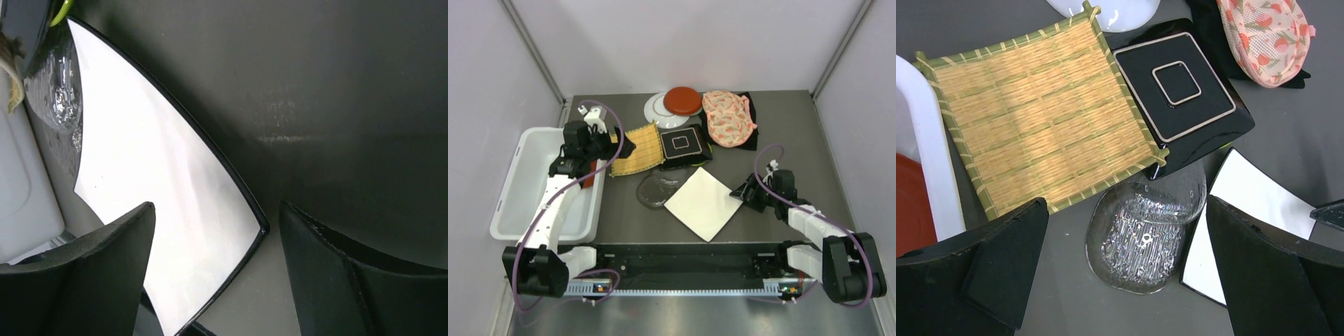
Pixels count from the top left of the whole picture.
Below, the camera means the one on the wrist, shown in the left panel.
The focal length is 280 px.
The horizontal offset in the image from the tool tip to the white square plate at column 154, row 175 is 5.0 cm to the left.
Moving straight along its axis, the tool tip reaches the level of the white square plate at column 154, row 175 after 5.4 cm.
